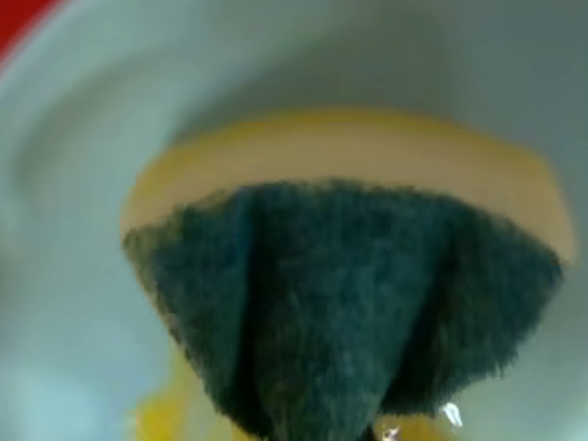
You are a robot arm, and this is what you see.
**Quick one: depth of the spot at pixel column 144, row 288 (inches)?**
4.0 inches

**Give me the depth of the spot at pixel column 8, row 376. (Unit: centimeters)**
10.3 centimeters

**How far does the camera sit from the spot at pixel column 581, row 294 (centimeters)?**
10.9 centimeters

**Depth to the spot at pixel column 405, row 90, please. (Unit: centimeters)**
10.0 centimeters

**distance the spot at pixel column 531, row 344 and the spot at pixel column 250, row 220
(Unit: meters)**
0.054 meters

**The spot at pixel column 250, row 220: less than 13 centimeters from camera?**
Yep

